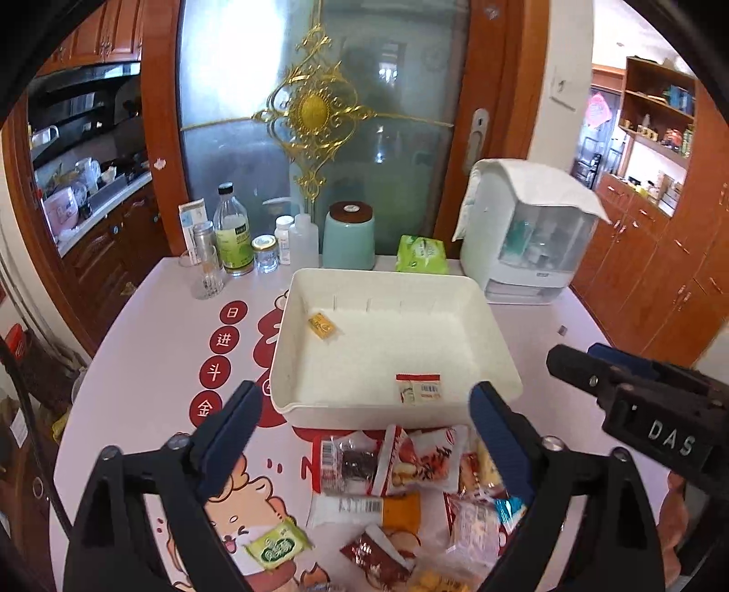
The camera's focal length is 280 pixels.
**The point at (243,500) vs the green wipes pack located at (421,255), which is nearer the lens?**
point at (243,500)

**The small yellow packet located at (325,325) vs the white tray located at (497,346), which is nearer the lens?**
white tray

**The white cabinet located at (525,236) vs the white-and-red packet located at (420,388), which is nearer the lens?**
white-and-red packet

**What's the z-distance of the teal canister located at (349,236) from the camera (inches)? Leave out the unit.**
20.6

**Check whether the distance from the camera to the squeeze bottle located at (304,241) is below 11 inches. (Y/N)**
N

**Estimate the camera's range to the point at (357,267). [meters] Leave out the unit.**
0.575

